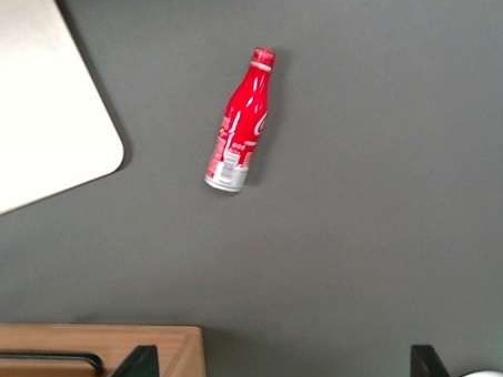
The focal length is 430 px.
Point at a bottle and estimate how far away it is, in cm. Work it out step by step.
Pixel: (247, 111)
Opposite edges: (220, 189), (267, 49)
Span in the image = √((267 - 220)² + (189 - 49)²) = 148 px
True span ≈ 19.0 cm
Distance from the camera = focal length × true span / span in the image = 430 × 19.0 / 148 = 55.2 cm
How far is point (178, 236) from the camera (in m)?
0.64
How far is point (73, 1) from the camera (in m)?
0.55
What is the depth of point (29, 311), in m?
0.67
